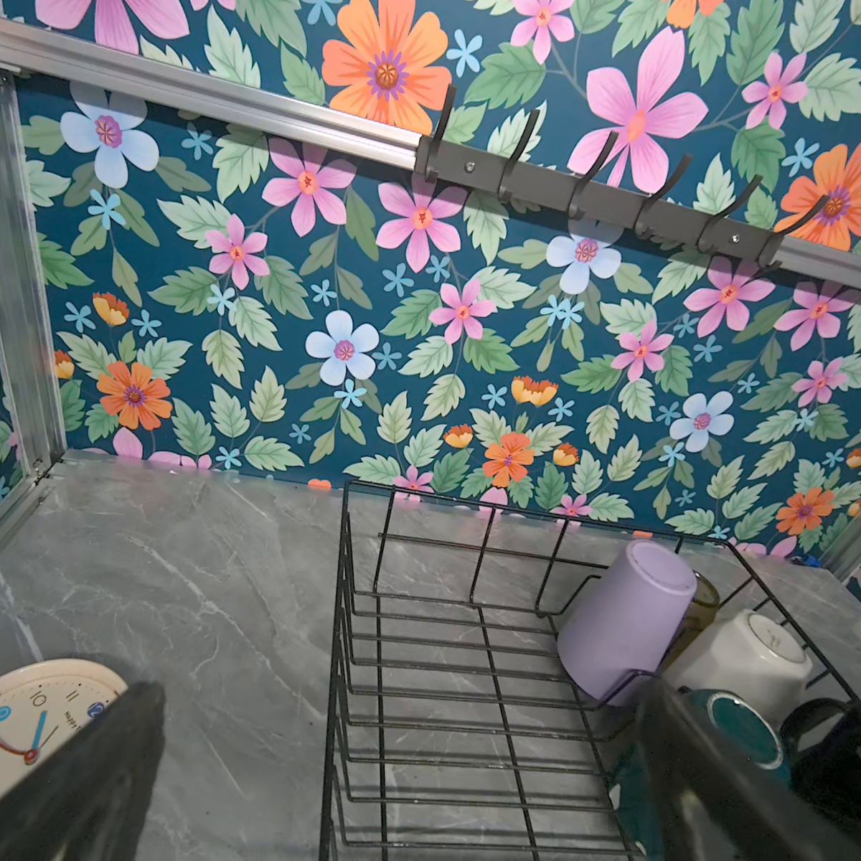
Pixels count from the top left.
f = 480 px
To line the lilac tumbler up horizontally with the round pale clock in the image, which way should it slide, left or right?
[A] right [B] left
B
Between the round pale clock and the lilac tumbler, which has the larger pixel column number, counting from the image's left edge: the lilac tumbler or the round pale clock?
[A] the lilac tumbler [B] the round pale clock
A
